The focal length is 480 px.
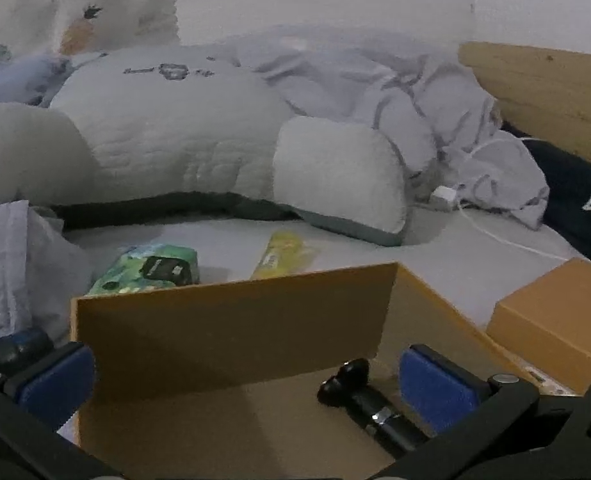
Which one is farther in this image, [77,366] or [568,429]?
[77,366]

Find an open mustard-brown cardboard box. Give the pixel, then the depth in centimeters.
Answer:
[237,336], 39.7 centimeters

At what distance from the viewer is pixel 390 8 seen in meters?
1.465

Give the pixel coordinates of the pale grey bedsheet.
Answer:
(448, 246)

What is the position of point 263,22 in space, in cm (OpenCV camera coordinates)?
(-8.9, -67.4, 137.4)

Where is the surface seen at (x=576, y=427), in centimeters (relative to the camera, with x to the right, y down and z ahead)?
(5.2, 3.4, 7.2)

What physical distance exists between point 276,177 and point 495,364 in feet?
1.757

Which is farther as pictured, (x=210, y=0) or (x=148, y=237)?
(x=210, y=0)

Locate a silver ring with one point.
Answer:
(380,416)

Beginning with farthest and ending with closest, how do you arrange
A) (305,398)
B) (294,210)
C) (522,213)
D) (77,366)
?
(522,213) > (294,210) > (305,398) > (77,366)

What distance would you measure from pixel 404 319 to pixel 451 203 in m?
0.604

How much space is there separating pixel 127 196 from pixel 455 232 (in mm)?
580

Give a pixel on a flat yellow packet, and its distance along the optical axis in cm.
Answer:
[285,253], 64.7 cm

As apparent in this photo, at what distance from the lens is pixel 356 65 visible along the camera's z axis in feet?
3.686

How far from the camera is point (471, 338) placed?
349 mm

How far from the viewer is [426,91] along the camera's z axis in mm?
1224

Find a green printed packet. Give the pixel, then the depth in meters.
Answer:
[150,269], 0.530 meters

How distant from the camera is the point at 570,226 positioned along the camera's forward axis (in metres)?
0.866

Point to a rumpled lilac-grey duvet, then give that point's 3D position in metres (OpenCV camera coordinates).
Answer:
(397,98), at (0.244, -0.329, 1.075)

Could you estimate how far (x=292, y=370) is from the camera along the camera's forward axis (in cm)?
44.1

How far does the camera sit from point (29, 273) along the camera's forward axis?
43.6cm

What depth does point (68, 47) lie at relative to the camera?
122.2 cm

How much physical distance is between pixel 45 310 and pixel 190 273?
0.593 feet
